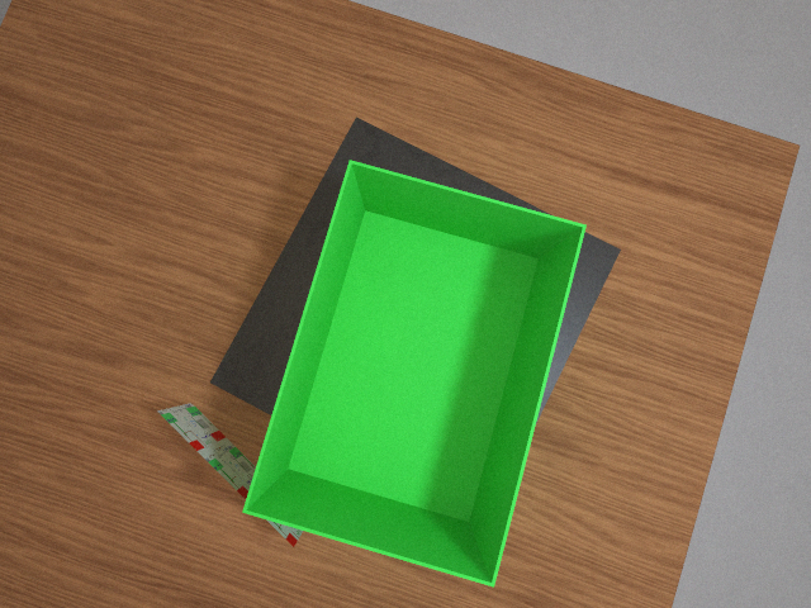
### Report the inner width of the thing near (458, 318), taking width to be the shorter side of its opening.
6.7 inches

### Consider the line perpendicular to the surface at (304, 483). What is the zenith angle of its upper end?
90°

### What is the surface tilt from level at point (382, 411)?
0°

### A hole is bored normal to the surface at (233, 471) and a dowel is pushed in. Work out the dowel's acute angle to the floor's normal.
90°

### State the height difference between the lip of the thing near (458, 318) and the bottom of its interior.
4.7 inches

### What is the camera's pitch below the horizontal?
85°

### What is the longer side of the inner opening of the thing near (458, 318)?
9.8 inches

